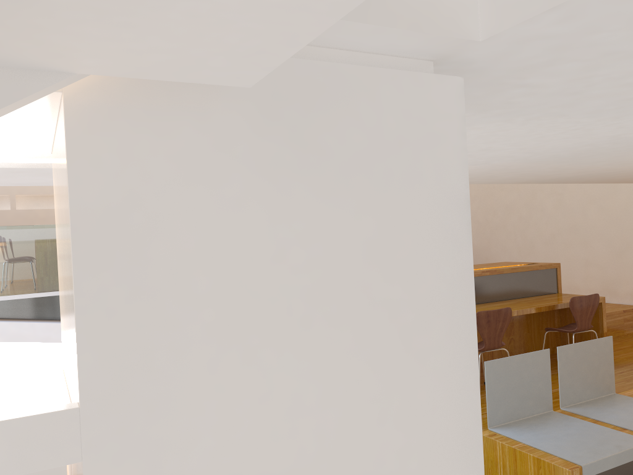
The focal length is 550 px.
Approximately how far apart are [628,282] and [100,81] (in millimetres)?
7265

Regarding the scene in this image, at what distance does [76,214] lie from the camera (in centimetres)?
49

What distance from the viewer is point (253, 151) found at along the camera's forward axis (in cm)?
57

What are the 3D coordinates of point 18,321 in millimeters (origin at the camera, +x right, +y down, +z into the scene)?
(-3335, 938, 6141)

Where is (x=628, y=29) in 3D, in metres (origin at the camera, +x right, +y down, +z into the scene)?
(0.37, -0.24, 0.64)

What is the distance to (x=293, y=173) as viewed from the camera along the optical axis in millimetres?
589

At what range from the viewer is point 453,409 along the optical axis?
68 centimetres

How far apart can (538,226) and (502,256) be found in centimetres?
82

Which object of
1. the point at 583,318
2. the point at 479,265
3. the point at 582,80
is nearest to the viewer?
the point at 582,80

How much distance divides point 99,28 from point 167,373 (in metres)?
0.31

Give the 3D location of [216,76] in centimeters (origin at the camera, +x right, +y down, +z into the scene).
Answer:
(-9, -14, 48)

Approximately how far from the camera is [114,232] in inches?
19.8

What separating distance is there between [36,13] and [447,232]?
50 cm

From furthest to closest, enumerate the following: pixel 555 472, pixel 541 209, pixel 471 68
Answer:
pixel 541 209, pixel 555 472, pixel 471 68

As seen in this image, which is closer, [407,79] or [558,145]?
[407,79]

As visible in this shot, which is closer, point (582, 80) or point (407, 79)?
point (407, 79)

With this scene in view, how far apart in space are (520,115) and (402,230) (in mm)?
599

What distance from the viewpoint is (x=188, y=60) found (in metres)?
0.43

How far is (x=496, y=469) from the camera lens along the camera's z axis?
101 inches

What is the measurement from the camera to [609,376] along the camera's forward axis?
3116 mm

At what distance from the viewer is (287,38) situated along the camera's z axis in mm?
395

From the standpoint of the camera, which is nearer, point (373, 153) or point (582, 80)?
point (373, 153)

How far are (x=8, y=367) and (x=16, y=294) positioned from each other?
13.9 ft
